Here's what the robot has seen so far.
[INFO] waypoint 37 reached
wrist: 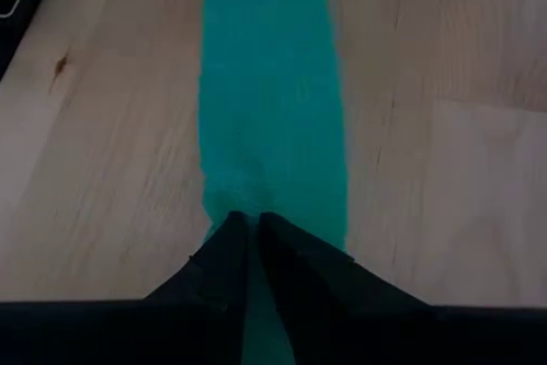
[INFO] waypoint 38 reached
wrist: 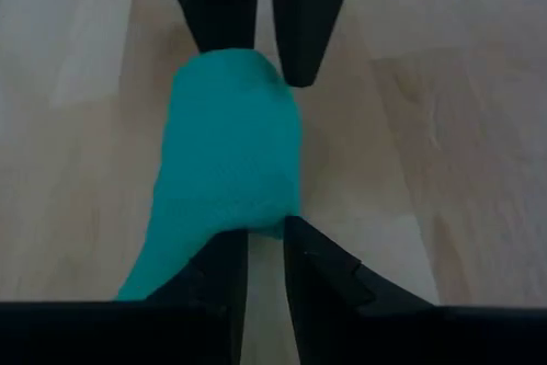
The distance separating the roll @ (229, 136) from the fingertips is three centimetres.
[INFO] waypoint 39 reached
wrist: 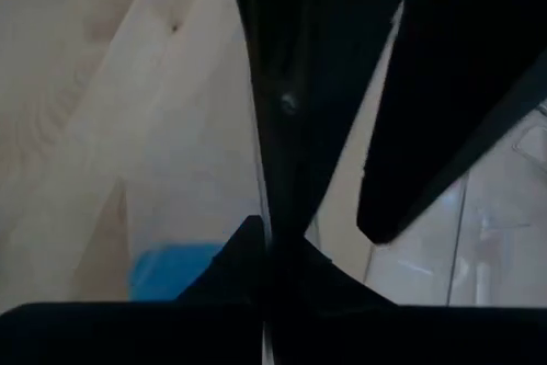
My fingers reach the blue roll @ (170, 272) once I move five centimetres to the left, nine centimetres down and ten centimetres forward.
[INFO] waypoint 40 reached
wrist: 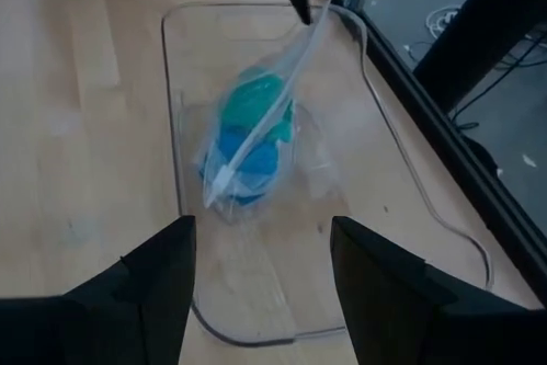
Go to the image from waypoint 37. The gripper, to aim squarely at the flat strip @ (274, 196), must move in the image up.
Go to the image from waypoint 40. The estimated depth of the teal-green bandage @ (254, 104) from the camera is twenty-eight centimetres.
